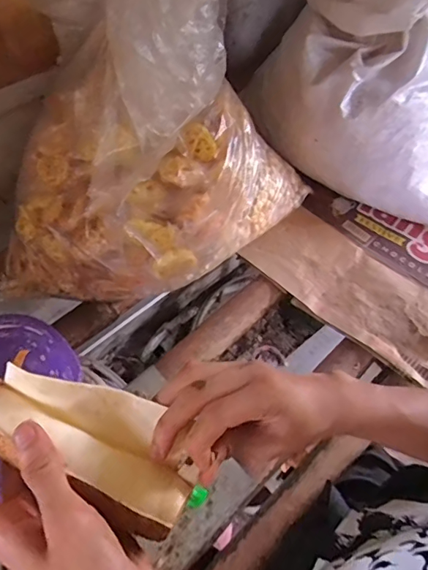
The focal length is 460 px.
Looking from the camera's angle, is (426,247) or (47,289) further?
(426,247)

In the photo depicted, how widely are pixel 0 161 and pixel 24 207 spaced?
189mm

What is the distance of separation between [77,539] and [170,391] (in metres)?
0.10

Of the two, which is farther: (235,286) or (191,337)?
(235,286)

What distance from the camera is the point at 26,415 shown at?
312 mm

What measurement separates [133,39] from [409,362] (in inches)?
21.56

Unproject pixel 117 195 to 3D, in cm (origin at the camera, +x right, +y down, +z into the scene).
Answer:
(-11.6, -11.0, 55.3)

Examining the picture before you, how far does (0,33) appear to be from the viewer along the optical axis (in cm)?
59.8

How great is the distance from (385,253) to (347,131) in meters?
0.22

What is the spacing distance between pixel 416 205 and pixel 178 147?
45.7cm

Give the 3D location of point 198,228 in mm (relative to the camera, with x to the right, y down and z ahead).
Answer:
(-18, -72, 569)

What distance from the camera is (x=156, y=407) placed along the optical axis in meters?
0.33

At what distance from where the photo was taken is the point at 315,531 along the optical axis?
49.9 cm

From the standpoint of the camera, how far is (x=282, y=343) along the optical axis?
1730 mm

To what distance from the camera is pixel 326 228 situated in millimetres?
797

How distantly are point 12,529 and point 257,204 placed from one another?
51.2cm

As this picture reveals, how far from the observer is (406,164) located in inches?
29.13

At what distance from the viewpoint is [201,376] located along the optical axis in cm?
32.9

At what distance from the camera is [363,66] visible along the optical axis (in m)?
0.67

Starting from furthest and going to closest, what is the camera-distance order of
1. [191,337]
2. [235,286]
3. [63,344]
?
[235,286]
[191,337]
[63,344]

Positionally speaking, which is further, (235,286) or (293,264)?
(235,286)

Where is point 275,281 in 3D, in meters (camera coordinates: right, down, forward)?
(0.101, -0.008, 0.752)

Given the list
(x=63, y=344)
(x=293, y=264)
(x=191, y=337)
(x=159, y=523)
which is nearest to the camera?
(x=159, y=523)
